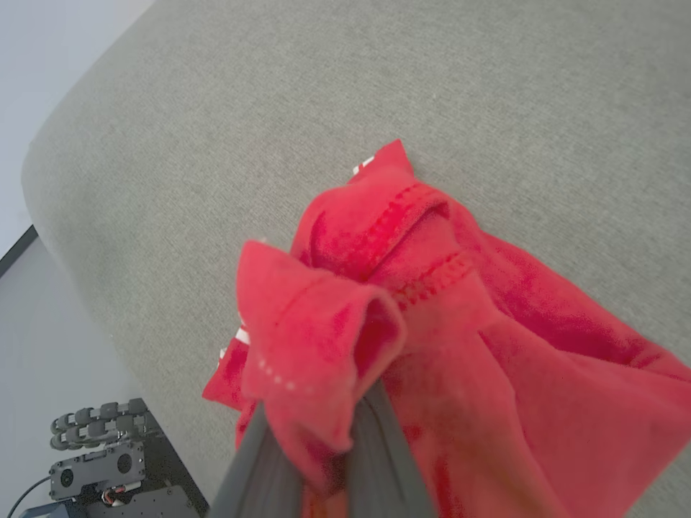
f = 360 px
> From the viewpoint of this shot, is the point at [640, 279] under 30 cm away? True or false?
True
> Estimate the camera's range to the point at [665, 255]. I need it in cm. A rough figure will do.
It's about 18 cm away.
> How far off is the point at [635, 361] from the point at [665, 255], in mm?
The distance is about 61 mm.
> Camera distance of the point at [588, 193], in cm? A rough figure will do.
20 cm.
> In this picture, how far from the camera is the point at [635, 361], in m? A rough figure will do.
0.16 m.
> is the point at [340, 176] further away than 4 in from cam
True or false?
True
